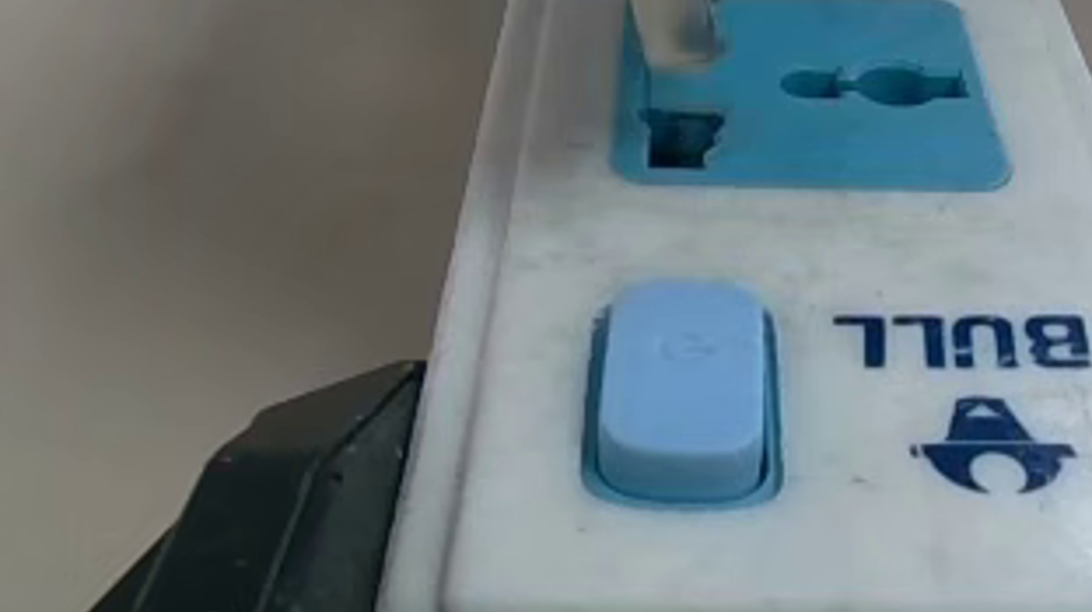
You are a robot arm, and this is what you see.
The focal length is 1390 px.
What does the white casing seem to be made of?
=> It seems to be made of hard plastic.
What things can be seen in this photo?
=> White power strip, blue socket panel, blue switch, black gripper part
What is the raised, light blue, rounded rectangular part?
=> It looks like a switch or push button.
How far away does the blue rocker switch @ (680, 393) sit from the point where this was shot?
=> ~3.5 inches
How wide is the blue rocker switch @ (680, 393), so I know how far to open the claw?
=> ~0.5 inches
